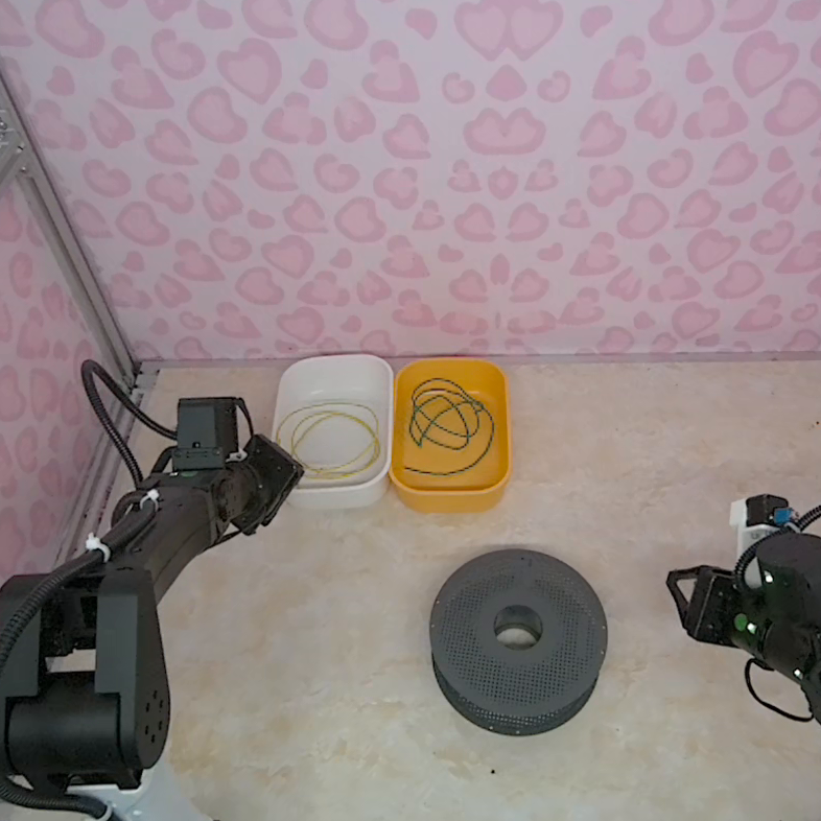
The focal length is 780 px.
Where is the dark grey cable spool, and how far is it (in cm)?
(494, 687), 83.1 cm
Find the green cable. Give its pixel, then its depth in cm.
(451, 431), 109.0 cm
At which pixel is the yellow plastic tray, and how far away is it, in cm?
(452, 419), 115.2 cm
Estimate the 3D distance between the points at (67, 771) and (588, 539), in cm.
68.5
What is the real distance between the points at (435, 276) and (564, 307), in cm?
20.8
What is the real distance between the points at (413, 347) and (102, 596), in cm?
81.4
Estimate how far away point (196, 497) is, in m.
0.67
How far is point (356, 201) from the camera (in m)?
1.05
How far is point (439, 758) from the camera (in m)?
0.85
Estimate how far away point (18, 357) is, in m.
1.00
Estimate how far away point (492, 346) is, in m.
1.25
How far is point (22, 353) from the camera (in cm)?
100.9
